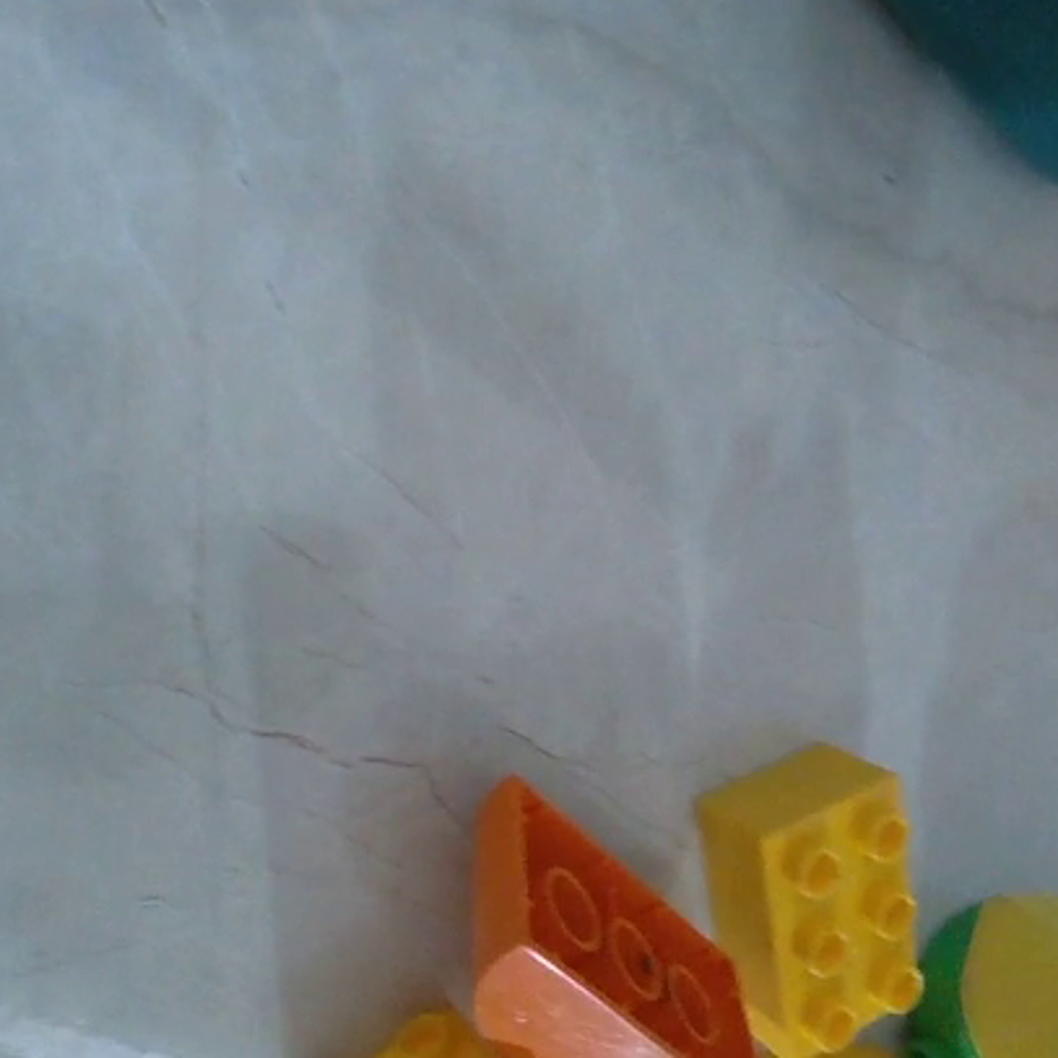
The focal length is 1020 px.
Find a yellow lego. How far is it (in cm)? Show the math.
Pixel: (804, 835)
Opposite edges: (788, 760), (845, 1045)
Size in pixels = √((845 − 788)² + (1045 − 760)²) = 291 px
True size ≈ 5.1 cm
Depth = focal length × true size ÷ size in pixels = 1020 × 5.1 ÷ 291 = 17.9 cm
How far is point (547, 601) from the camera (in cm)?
16.9
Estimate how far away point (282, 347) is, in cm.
14.5
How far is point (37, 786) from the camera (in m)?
0.141
